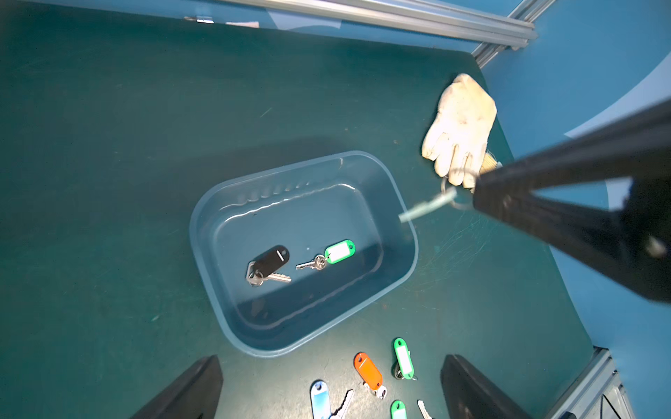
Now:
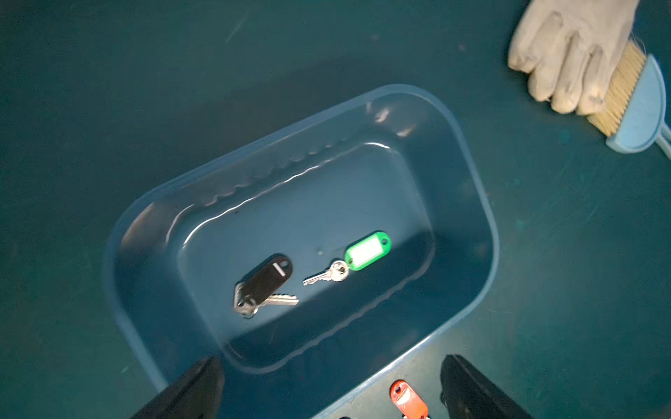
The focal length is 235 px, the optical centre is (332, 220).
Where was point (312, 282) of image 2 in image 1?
[302, 268]
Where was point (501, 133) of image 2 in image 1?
[421, 191]
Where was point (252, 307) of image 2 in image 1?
[259, 279]
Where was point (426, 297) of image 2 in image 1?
[377, 283]
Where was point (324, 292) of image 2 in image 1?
[309, 276]
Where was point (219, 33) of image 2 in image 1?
[260, 113]
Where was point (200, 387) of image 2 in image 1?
on the gripper
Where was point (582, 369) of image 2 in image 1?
[490, 361]
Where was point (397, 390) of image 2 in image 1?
[360, 360]
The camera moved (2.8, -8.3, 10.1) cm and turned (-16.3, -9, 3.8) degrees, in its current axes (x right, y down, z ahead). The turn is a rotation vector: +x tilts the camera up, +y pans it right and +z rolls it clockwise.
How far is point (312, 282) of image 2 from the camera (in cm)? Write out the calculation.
Same point in image 1: (302, 268)
Lens distortion: small
Corrected for the turn = (302, 268) rotated by (16.3, 9, -3.8) degrees = (340, 201)
Disparity in y = 201 − 282 = -81 px
Pixels from centre = 201 − 220 = -19 px
Depth = (focal length × move down − pixels from centre × move ahead) / disparity = (235 × (-8.3) − (-19) × 10.1) / (-81) = (-1950.5 − (-191.9)) / (-81) = -1758.6 / (-81) = 21.7 cm
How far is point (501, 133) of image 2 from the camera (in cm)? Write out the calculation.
Same point in image 1: (421, 191)
Lens distortion: small
Corrected for the turn = (421, 191) rotated by (16.3, 9, -3.8) degrees = (472, 104)
Disparity in x = 472 − 501 = -29 px
Pixels from centre = 472 − 332 = 140 px
Depth = (focal length × move right − pixels from centre × move ahead) / disparity = (235 × 2.8 − 140 × 10.1) / (-29) = (658 − 1414) / (-29) = -756 / (-29) = 26.1 cm
